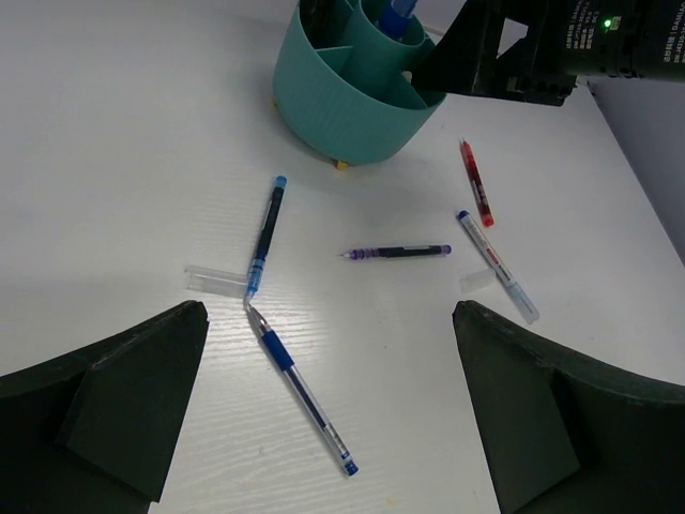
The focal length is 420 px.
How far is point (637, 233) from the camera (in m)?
0.61
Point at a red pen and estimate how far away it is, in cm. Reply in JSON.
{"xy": [469, 161], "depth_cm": 49.2}
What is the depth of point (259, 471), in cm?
26.0
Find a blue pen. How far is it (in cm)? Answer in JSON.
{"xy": [270, 339], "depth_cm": 29.2}
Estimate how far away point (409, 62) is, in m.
0.34
